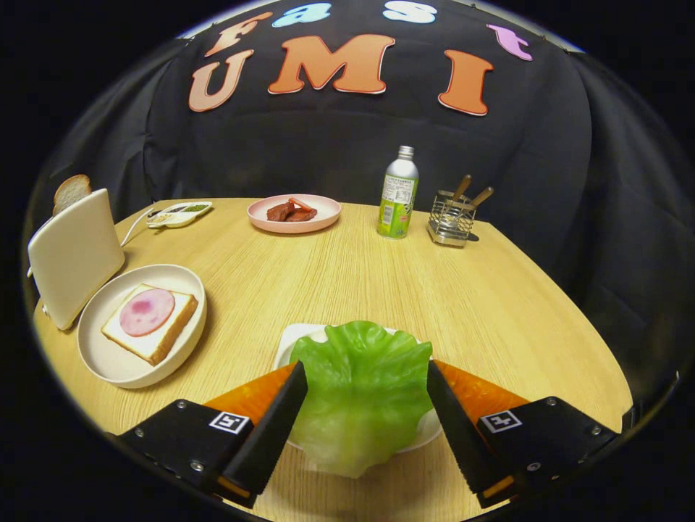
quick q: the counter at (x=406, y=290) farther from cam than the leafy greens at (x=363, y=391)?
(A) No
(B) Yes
B
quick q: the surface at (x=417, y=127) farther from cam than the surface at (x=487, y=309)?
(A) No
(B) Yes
B
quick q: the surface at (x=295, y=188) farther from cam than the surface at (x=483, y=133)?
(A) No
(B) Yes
B
